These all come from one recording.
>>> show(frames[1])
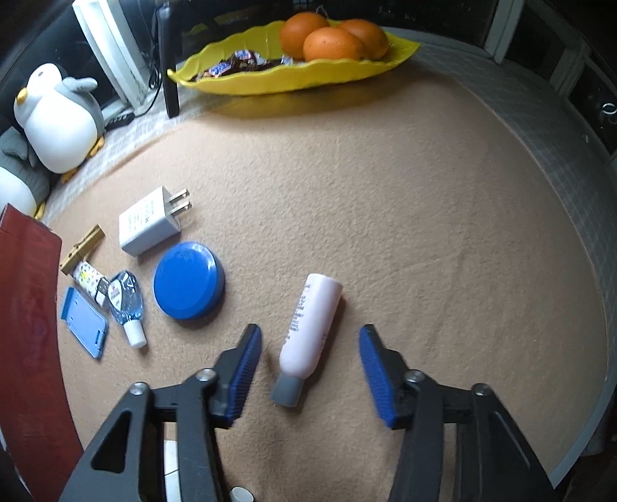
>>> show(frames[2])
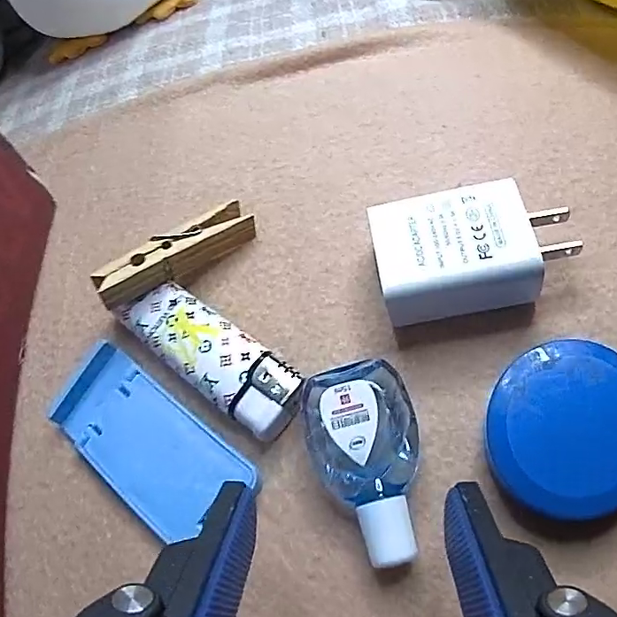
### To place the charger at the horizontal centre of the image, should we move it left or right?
left

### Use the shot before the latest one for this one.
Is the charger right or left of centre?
left

